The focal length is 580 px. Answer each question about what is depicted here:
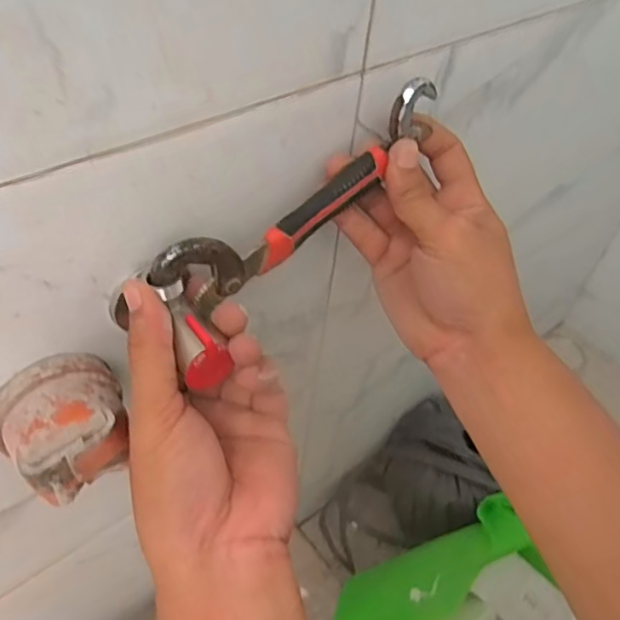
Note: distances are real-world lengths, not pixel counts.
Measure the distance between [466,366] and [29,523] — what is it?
0.926 ft

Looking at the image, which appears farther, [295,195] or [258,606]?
[295,195]

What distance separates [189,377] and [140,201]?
8.5 centimetres

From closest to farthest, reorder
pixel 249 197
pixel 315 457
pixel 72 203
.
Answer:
pixel 72 203
pixel 249 197
pixel 315 457

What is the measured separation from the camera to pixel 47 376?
0.930ft

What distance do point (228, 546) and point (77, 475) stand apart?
8.4cm

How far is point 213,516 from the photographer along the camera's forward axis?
0.252 m

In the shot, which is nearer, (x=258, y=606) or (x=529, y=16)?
(x=258, y=606)

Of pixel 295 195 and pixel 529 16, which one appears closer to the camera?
pixel 295 195

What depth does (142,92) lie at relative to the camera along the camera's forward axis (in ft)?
0.768

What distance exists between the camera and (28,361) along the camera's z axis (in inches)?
11.21

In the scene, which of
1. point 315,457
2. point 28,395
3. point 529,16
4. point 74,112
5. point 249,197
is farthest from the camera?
point 315,457

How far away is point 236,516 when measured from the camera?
0.258m

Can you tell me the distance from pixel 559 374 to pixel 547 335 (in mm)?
764

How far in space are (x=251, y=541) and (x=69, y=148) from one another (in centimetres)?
18.1

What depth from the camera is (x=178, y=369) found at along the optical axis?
274mm

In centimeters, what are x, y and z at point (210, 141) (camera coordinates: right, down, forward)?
(-4.6, -7.9, 27.2)

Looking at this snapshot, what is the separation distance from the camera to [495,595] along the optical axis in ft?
1.899

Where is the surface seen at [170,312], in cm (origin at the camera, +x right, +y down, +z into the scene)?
(-6.7, 0.1, 28.1)

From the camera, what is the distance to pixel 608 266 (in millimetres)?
912

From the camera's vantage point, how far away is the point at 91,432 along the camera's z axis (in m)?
0.272

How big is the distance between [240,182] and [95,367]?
12.2cm

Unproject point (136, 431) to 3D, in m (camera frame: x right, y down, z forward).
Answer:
(-0.078, 0.054, 0.261)
